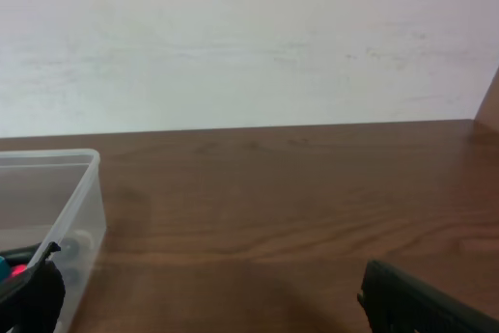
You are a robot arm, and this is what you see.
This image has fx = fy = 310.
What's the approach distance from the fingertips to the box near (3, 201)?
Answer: 23.8 centimeters.
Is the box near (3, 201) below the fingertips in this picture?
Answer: No.
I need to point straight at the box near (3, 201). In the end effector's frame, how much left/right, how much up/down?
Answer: Left by 23.9 centimeters, down by 10.8 centimeters.
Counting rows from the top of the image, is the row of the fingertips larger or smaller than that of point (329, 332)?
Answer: Smaller.
